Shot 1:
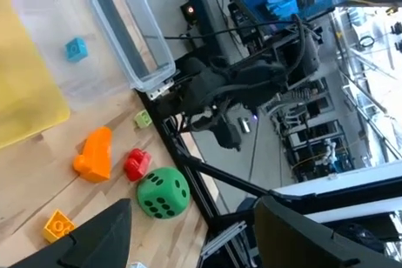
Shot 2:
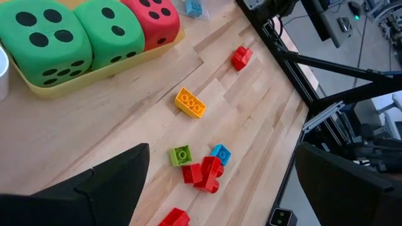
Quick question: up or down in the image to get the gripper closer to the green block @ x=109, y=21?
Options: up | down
up
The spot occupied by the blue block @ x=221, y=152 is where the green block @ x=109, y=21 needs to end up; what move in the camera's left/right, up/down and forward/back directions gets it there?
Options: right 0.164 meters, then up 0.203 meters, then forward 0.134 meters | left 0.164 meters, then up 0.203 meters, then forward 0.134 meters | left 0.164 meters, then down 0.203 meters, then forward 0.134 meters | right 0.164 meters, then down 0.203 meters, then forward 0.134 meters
right 0.164 meters, then down 0.203 meters, then forward 0.134 meters
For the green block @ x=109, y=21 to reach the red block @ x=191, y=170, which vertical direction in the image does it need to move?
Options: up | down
down
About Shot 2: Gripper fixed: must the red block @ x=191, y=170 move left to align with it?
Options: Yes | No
No
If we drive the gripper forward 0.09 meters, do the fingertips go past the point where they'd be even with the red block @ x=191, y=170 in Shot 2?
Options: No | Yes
No
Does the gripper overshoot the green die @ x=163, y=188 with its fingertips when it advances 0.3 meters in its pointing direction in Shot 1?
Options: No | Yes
No
